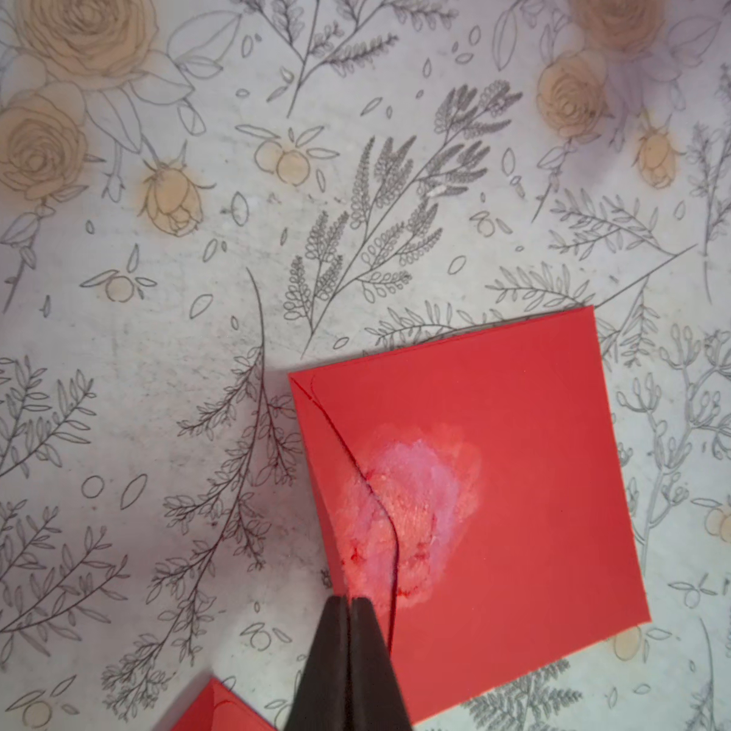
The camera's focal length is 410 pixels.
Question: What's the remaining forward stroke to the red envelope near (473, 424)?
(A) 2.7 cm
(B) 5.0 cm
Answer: B

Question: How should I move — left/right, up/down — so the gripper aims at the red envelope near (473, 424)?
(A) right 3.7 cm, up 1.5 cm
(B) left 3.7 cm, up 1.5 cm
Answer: A

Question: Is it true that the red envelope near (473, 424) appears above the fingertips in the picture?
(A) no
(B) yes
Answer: B

